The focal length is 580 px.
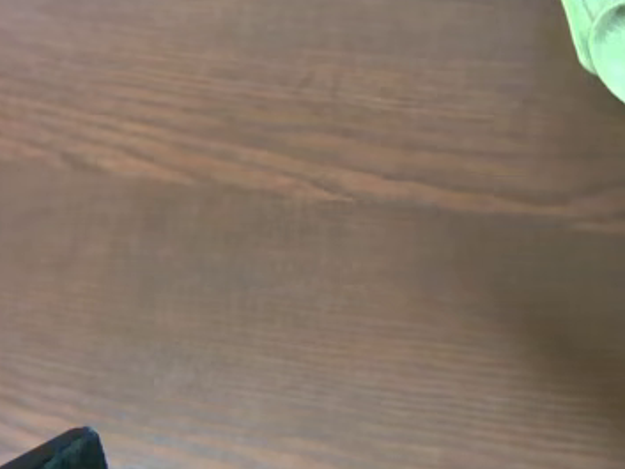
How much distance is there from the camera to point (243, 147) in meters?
0.407

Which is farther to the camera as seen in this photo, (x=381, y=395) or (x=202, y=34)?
(x=202, y=34)

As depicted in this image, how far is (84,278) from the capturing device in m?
0.374

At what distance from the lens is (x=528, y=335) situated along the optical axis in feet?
1.070

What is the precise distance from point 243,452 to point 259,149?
0.199 meters

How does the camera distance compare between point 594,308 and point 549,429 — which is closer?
point 549,429

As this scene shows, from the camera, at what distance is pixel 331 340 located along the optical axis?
339mm

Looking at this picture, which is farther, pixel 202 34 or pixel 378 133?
pixel 202 34

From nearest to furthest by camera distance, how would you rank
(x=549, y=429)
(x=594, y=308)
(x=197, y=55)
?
(x=549, y=429), (x=594, y=308), (x=197, y=55)

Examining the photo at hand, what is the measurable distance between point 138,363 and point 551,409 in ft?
0.784

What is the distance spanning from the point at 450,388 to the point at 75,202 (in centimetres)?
27.1

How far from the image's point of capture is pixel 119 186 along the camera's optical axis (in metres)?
0.402

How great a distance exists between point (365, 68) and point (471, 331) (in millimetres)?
212

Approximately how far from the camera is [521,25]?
17.02 inches

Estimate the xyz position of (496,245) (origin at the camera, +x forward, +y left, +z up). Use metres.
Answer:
(0.354, -0.117, -0.007)

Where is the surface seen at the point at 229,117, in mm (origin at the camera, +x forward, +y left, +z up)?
(419, 57, 82)

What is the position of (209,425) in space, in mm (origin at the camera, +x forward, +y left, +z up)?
(325, 57, -107)

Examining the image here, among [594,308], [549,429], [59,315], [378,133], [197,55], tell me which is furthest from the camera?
[197,55]

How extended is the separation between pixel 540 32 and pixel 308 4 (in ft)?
0.593

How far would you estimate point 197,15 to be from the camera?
46.7 centimetres

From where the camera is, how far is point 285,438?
317 mm

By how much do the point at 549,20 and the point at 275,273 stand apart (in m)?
0.288

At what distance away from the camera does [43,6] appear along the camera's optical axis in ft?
1.597
